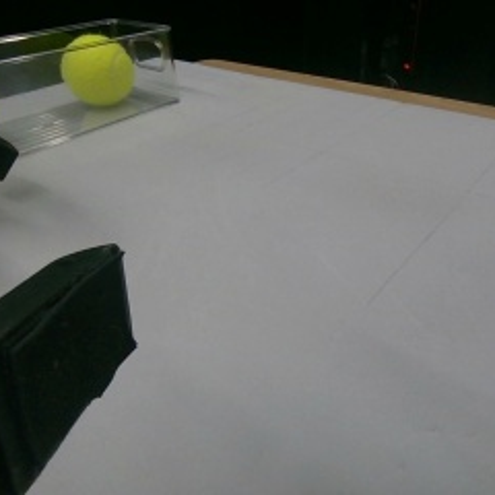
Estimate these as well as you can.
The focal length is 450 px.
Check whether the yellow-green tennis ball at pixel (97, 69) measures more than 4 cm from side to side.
yep
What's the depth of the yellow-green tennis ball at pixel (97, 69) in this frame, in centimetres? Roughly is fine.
approx. 38 cm
